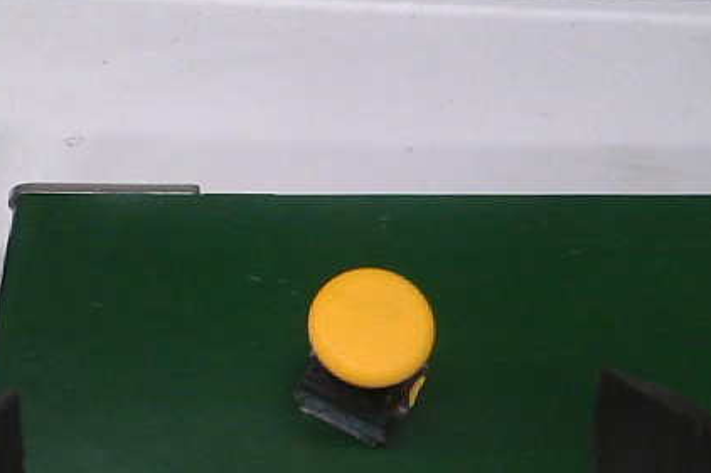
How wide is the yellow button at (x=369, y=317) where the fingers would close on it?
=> 0.040 m.
